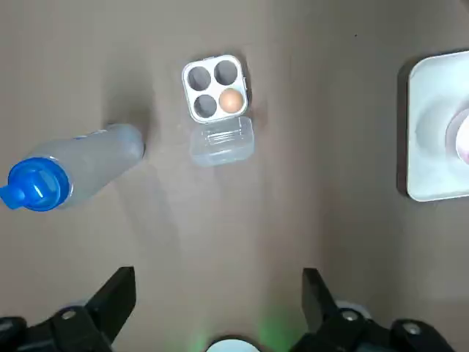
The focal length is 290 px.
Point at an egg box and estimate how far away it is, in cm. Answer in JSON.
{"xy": [207, 77], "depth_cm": 49.6}
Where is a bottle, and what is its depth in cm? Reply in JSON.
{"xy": [64, 171], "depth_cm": 33.0}
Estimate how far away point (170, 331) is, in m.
0.684
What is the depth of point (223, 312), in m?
0.663
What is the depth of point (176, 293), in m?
0.651
